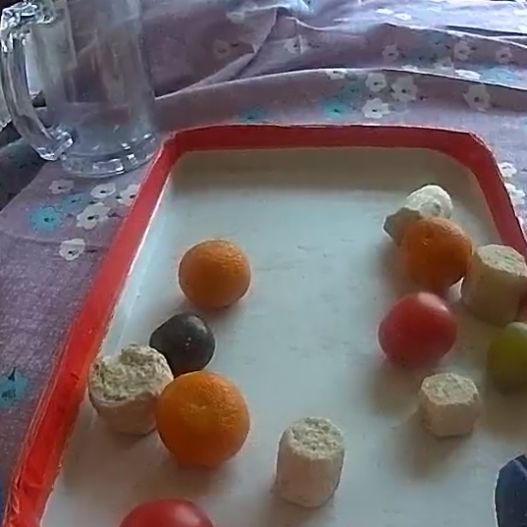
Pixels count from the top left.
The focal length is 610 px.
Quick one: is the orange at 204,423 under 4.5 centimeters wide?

yes

